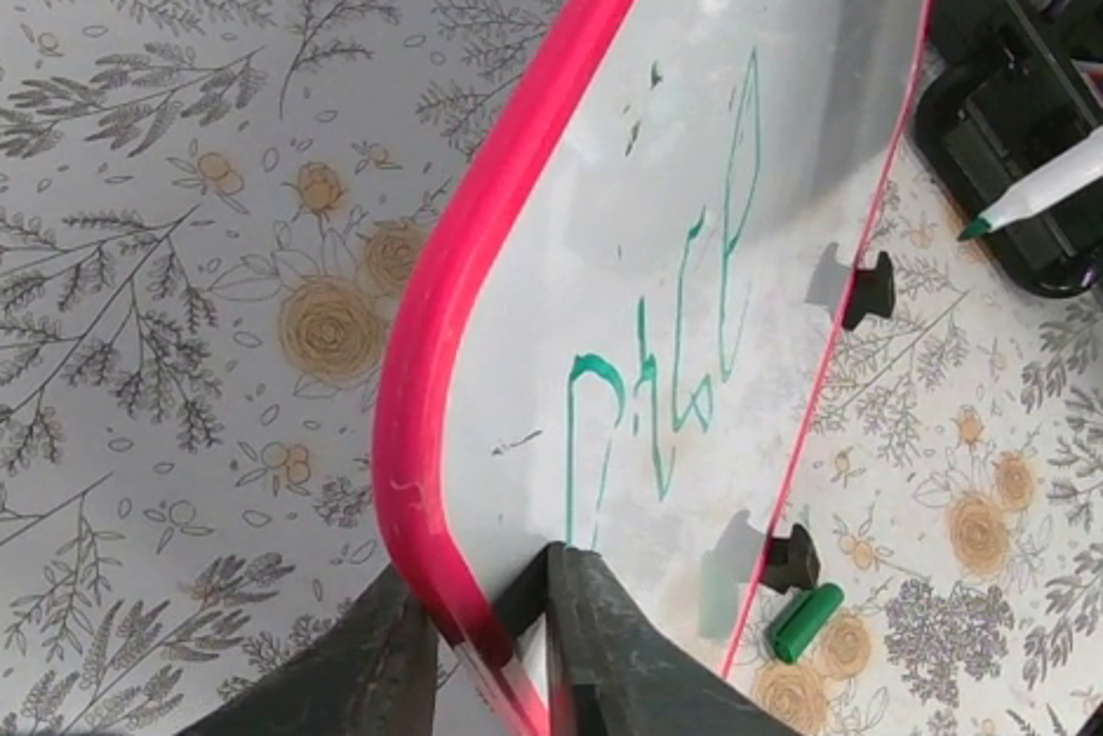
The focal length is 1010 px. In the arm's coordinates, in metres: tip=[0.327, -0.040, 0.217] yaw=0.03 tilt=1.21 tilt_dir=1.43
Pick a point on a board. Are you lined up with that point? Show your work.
Board: pixel (516, 433)
Spot straight below the gripper: (502, 573)
Gap right in the image ≈ -0.008 m
Gap up in the image ≈ 0.014 m
Image right, in the arm's axes = (cos(yaw), sin(yaw)) = (cos(0.03), sin(0.03)) = (1.000, 0.030)
Image up, in the arm's axes = (-sin(yaw), cos(yaw)) = (-0.030, 1.000)
Move = gap right × image right + gap up × image up = -0.008 × (1.000, 0.030) + 0.014 × (-0.030, 1.000) = (-0.008, 0.014) m
Goal = tip + move = (0.327, -0.040) + (-0.008, 0.014) = (0.319, -0.026) m
Distance to move = √((-0.008)² + 0.014²) = 0.016 m
Lined up (within 0.02 m)? 0.016 < 0.02, so yes
